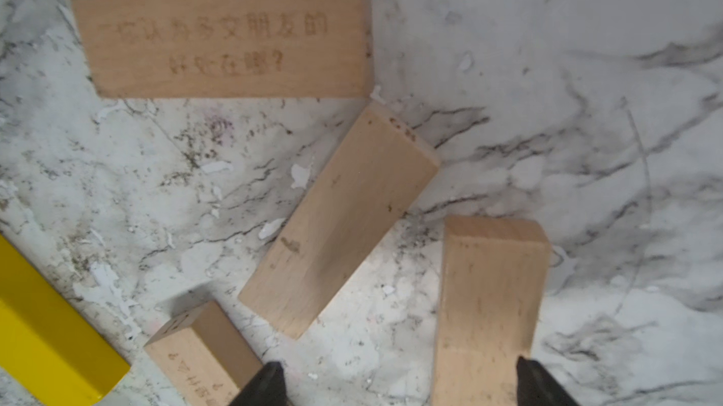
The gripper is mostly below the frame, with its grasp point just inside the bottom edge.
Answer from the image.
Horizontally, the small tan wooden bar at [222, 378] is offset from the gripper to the left.
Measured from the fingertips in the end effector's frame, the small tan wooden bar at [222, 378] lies 63 mm to the left, 27 mm down and 21 mm forward.
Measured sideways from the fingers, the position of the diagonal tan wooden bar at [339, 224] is 16 mm to the left.
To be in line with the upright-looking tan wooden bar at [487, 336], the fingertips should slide 29 mm to the right.
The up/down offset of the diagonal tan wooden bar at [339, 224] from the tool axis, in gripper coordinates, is 35 mm up.
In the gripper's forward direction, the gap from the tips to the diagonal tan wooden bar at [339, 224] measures 22 mm.
